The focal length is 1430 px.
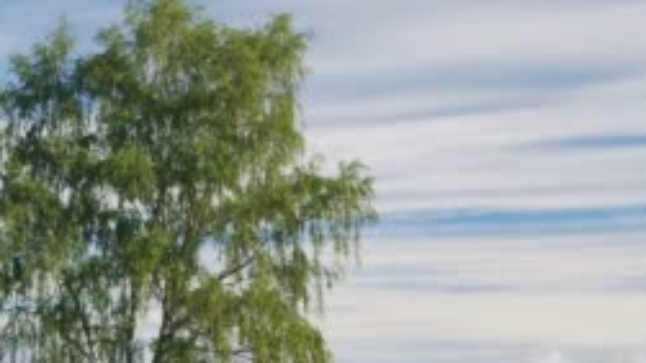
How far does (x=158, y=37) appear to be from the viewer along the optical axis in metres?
38.5

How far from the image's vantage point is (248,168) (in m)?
37.7

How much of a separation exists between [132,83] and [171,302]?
19.8ft

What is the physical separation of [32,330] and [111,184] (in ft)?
14.4

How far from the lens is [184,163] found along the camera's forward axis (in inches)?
1464

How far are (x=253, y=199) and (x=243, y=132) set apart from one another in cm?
202

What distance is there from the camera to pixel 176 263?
36.2 m

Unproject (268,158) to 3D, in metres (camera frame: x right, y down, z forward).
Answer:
(-1.45, -0.62, 38.05)

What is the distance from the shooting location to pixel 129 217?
1470 inches

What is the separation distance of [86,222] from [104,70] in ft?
13.4

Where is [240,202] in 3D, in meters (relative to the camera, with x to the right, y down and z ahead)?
(-2.14, 0.53, 37.00)

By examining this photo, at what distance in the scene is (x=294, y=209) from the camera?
37.3 m

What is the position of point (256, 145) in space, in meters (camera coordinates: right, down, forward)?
(-1.78, -0.95, 37.76)

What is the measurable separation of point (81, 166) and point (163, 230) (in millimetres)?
2956

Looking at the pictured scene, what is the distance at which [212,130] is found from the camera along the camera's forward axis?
37.6 metres

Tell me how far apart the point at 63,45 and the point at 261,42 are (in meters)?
5.48

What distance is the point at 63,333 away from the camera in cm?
3691

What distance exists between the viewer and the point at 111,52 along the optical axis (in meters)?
38.2
